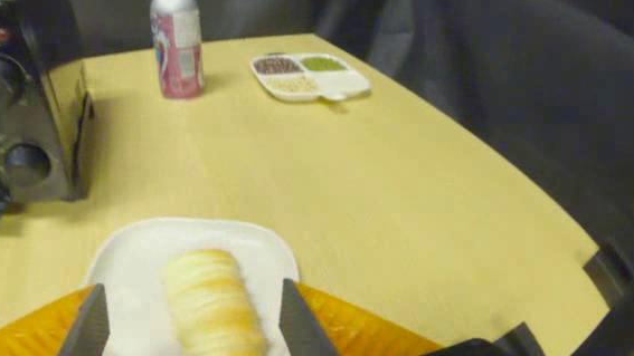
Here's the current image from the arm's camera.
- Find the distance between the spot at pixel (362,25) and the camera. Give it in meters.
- approx. 0.787 m
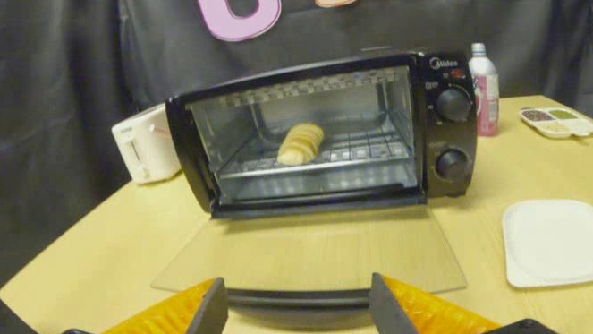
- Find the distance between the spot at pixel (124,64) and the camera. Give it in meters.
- approx. 0.858 m
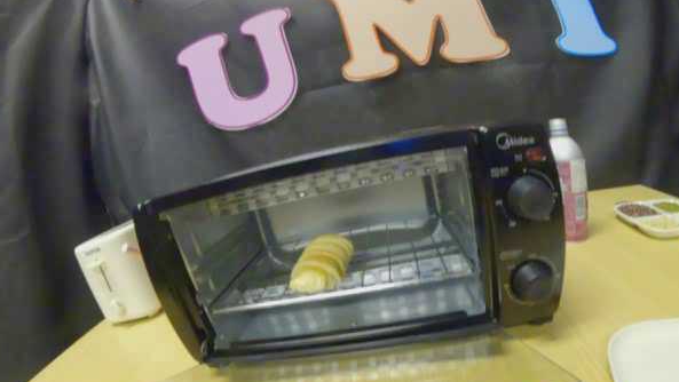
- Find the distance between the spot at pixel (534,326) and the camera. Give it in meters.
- approx. 0.296 m
